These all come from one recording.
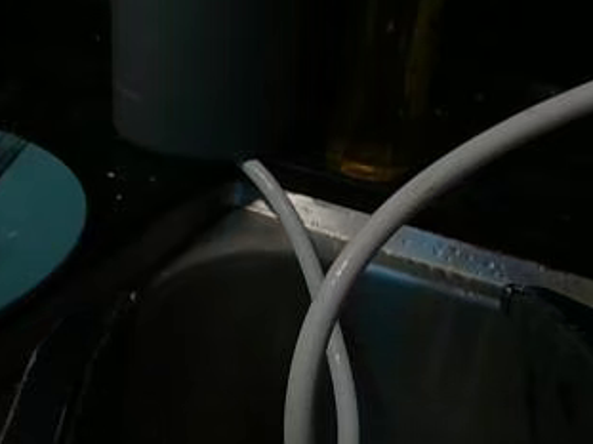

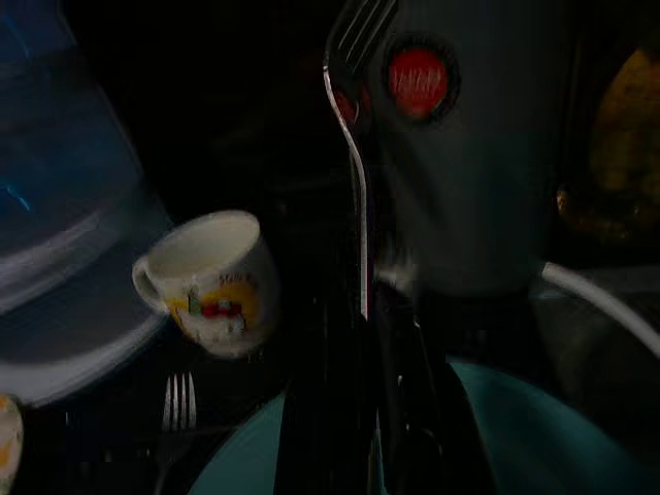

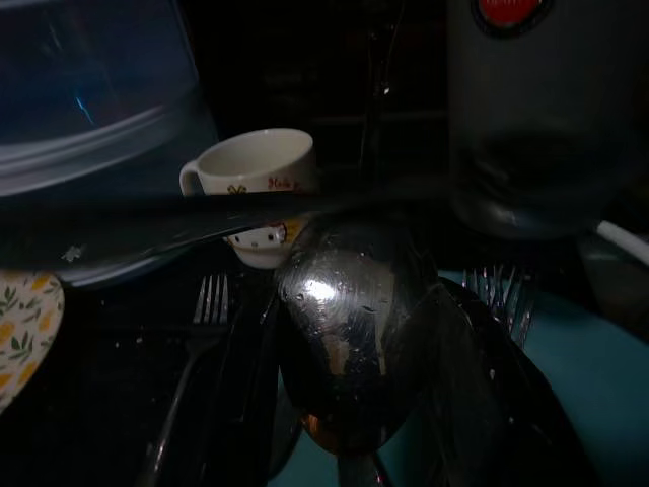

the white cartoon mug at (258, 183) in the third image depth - 0.262 m
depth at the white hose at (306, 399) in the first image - 0.266 m
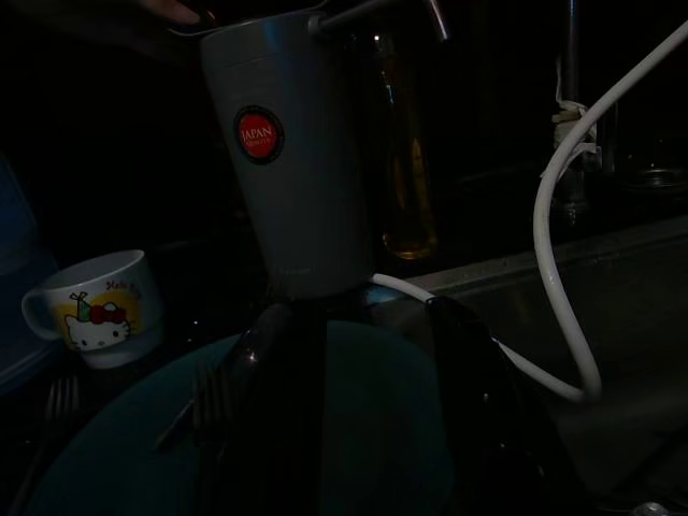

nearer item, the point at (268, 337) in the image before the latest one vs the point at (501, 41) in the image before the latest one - the point at (268, 337) in the image before the latest one
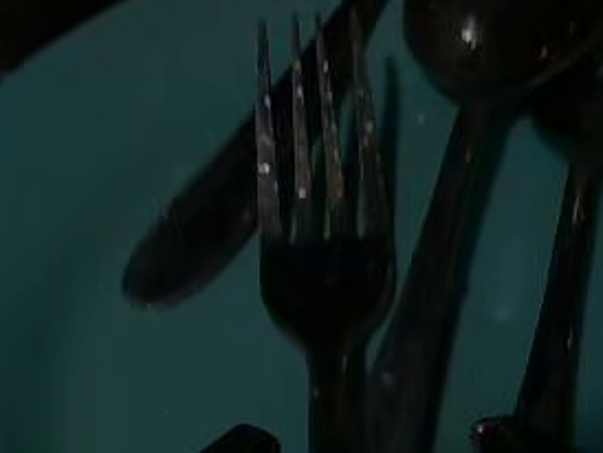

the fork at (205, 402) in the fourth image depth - 0.269 m
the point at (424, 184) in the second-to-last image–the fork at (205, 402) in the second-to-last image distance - 0.288 m
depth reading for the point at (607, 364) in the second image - 0.282 m
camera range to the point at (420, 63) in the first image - 0.416 m
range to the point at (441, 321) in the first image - 0.413 m
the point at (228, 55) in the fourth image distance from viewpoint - 0.341 m
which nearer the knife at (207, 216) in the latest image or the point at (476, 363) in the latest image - the point at (476, 363) in the latest image
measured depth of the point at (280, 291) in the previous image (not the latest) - 0.424 m
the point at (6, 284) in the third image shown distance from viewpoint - 0.309 m
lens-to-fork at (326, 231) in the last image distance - 0.159 m
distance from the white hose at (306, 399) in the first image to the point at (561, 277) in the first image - 0.189 m
